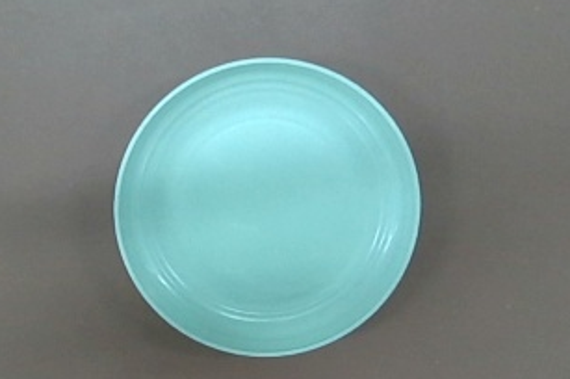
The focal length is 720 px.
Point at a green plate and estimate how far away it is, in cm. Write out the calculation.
Location: (266, 209)
Opposite edges: (116, 208), (418, 208)
Size in pixels = 418 - 116 = 302 px
Real size ~ 19.5 cm
Depth = focal length * real size / size in pixels = 720 * 19.5 / 302 = 46.5 cm
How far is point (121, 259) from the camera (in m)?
0.50
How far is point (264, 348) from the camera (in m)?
0.49
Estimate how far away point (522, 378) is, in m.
0.53
